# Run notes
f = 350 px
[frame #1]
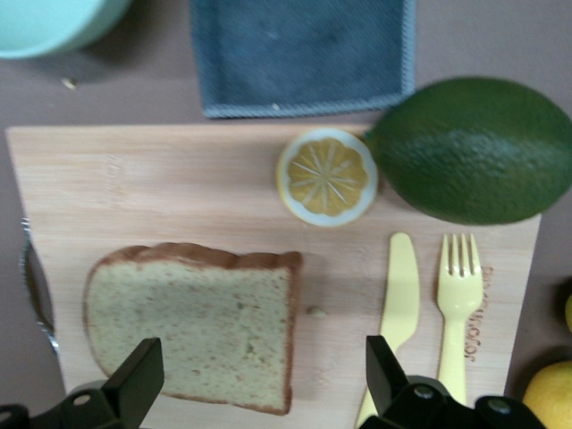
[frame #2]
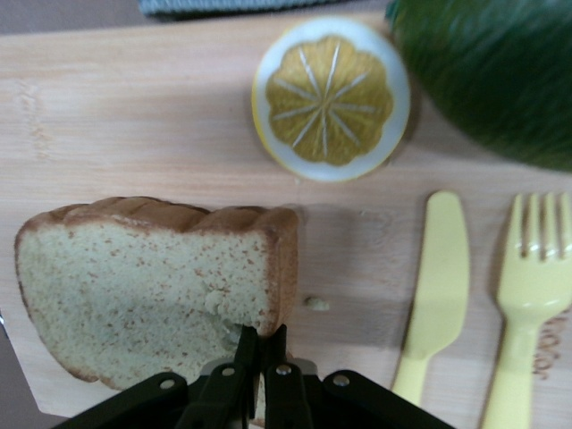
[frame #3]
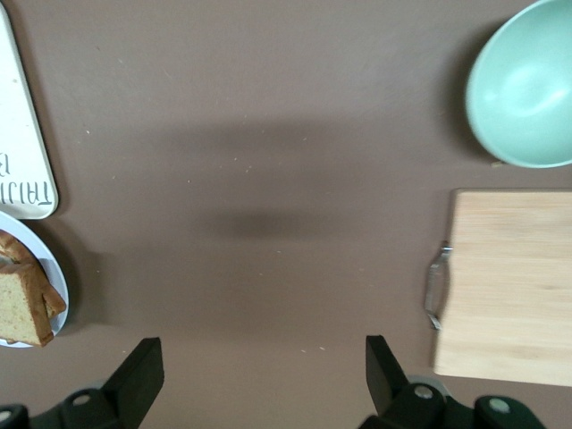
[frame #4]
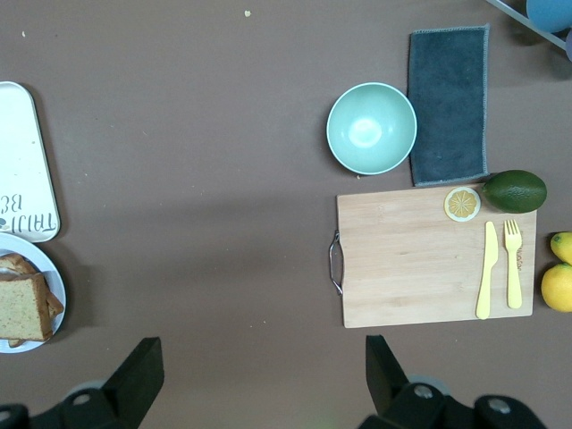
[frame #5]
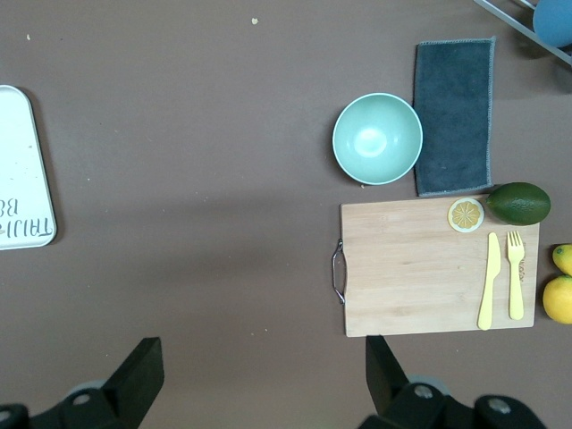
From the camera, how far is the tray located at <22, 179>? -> 572 millimeters
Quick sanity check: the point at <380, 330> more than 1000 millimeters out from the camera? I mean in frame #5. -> no
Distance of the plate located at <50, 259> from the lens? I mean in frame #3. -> 437 millimeters
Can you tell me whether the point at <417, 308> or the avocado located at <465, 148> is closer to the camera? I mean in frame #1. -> the avocado located at <465, 148>
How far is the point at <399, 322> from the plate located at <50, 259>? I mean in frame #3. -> 448 millimeters
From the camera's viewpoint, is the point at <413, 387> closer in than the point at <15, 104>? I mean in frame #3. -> yes
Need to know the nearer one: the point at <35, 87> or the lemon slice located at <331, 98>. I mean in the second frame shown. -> the lemon slice located at <331, 98>
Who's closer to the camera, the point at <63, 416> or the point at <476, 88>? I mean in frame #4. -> the point at <63, 416>
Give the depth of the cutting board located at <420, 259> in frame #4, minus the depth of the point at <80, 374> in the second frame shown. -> 401 millimeters
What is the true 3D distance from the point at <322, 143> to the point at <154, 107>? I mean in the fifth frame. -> 277 millimeters
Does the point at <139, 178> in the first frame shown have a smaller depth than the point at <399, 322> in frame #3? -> yes
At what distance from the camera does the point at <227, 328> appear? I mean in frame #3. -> 471 millimeters
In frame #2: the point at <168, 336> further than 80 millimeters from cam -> yes
